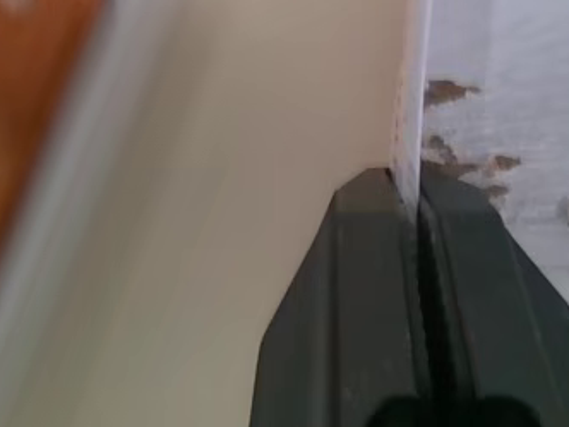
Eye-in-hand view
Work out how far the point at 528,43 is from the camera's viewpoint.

109 millimetres

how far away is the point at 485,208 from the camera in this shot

77 millimetres

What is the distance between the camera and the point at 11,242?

113 millimetres

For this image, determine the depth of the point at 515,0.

108 millimetres

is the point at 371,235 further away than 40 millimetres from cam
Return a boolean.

true

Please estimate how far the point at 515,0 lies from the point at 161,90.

65 millimetres

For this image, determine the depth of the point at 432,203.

78 millimetres

